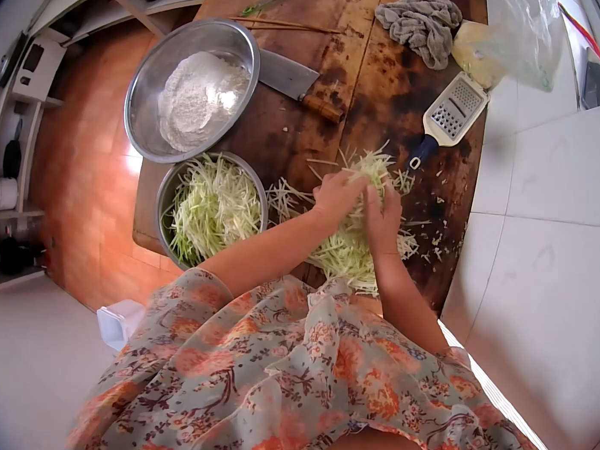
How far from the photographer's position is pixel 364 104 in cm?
47.6

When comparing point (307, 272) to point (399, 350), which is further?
point (307, 272)

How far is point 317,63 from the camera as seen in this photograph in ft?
1.566

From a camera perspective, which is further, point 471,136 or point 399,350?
point 471,136

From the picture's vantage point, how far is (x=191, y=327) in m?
0.215

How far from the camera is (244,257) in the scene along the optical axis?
12.09 inches

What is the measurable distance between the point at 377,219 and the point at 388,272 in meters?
0.083

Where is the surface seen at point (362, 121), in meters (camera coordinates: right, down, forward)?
(0.118, -0.206, 0.482)

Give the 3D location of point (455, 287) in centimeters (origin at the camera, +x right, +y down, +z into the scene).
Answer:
(32.3, 13.2, 47.3)

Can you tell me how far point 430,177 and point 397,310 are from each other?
27.7 centimetres

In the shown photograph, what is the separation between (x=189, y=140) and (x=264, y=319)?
418 mm

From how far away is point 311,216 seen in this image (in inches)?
14.21

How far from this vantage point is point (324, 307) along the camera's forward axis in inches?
8.02

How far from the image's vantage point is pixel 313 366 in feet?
0.511

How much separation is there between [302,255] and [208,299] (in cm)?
14.9

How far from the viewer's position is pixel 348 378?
16.2 cm

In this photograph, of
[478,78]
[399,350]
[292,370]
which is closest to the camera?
[292,370]

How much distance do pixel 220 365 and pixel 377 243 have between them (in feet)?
0.975

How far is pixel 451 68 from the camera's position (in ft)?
1.421

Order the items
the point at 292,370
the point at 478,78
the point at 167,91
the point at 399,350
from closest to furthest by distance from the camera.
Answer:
the point at 292,370, the point at 399,350, the point at 478,78, the point at 167,91

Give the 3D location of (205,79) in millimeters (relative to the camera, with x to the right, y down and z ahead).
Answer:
(-208, -301, 466)

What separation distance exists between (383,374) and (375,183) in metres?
0.310

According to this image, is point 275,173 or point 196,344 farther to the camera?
point 275,173
